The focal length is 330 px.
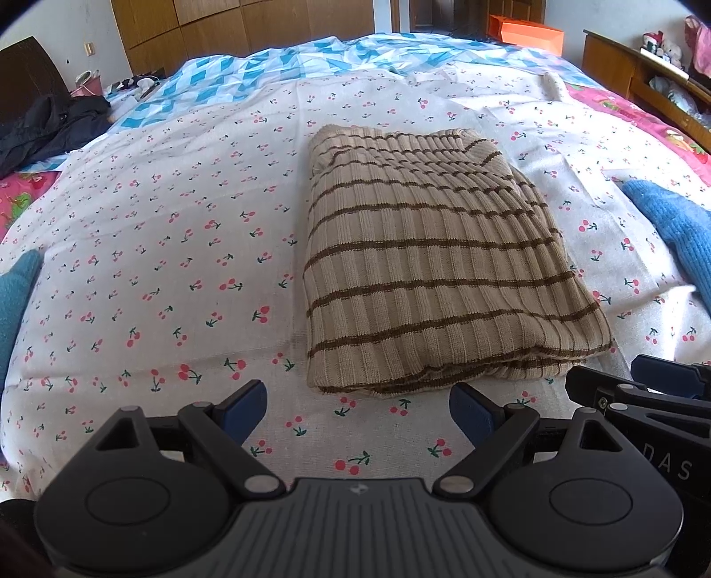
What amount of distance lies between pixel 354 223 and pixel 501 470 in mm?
160

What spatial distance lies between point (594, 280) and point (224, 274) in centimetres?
29.5

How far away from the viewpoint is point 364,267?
0.613 ft

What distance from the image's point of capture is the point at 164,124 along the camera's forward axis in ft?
1.596

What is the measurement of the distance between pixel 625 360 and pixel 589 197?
178mm

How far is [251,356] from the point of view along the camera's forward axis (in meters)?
0.206

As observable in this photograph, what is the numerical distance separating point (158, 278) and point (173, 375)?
10.1 cm

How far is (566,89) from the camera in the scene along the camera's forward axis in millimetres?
478

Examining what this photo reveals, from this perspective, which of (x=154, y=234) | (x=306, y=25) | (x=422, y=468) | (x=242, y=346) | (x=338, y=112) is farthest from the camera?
(x=306, y=25)

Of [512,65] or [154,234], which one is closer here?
[154,234]

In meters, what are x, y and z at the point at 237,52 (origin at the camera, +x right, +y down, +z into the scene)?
(-0.783, -1.664, 1.571)

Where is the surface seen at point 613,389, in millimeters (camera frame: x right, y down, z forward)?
(110, 35, 108)

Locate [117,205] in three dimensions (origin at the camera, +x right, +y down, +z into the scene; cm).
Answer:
(-31.8, -13.6, 33.8)

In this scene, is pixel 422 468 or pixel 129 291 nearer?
pixel 422 468

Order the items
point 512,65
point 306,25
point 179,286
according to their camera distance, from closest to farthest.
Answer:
point 179,286
point 512,65
point 306,25

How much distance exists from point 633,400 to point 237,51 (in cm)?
241.8

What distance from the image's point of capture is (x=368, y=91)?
415mm

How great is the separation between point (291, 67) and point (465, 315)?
0.720m

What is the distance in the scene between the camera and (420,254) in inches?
7.48

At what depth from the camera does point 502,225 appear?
0.651ft

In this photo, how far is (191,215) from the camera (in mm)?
302

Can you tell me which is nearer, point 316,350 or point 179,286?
point 316,350

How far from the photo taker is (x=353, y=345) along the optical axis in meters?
0.173
